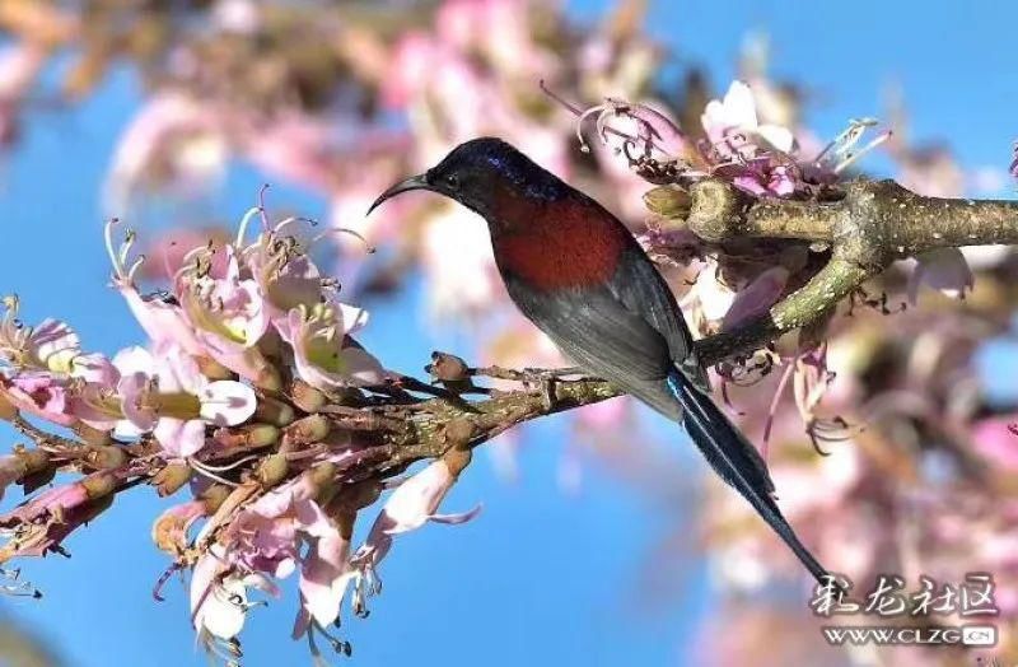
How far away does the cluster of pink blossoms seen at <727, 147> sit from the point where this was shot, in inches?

17.9

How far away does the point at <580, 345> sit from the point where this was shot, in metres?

0.405

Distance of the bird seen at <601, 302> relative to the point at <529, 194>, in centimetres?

4.1

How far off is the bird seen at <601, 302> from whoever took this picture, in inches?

16.4

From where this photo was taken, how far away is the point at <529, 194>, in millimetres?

445

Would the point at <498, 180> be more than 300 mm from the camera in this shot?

yes

